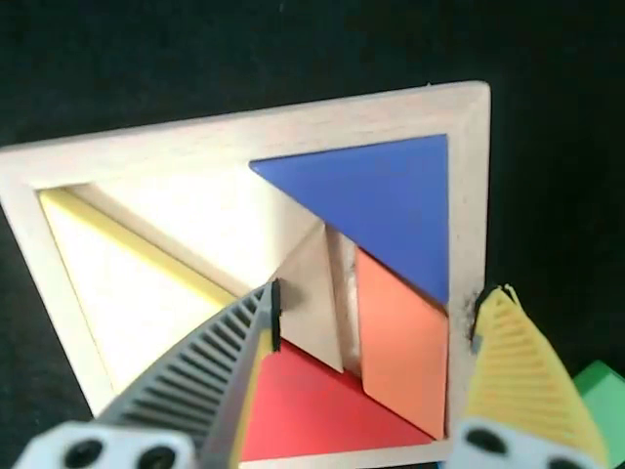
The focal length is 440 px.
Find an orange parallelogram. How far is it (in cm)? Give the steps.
Location: (400, 342)
Opposite edges: (359, 345), (447, 341)
Span in pixels = sqrt((447 - 359)^2 + (345 - 341)^2) = 88 px
True span: about 2.5 cm
Distance from the camera = focal length * true span / span in pixels = 440 * 2.5 / 88 = 12.5 cm
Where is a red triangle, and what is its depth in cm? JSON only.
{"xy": [312, 415], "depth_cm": 14.0}
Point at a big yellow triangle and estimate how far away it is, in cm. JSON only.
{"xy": [122, 283], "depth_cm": 12.4}
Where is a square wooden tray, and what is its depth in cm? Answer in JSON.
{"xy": [244, 127], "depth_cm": 10.7}
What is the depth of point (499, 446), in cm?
7.0
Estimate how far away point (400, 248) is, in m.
0.12
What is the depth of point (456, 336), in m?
0.13
